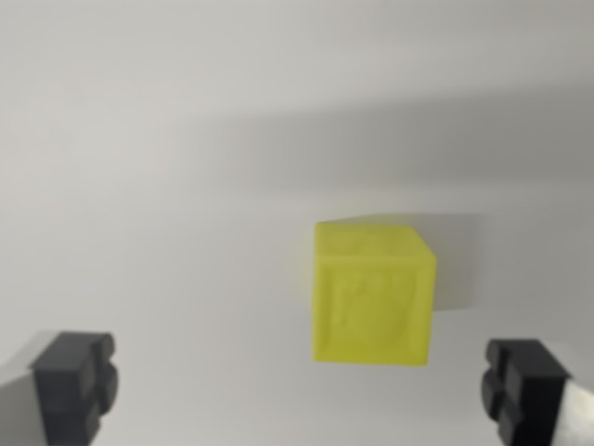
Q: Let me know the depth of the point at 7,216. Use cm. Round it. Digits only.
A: 26
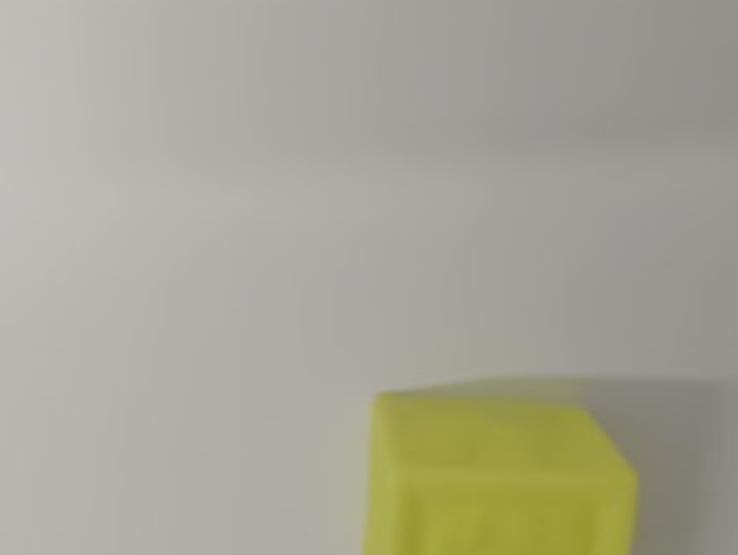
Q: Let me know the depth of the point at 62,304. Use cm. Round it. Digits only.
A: 32
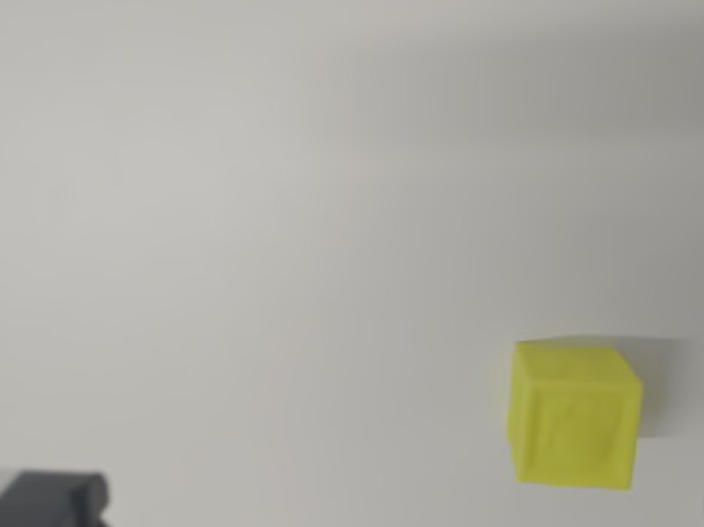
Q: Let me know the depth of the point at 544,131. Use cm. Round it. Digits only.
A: 37
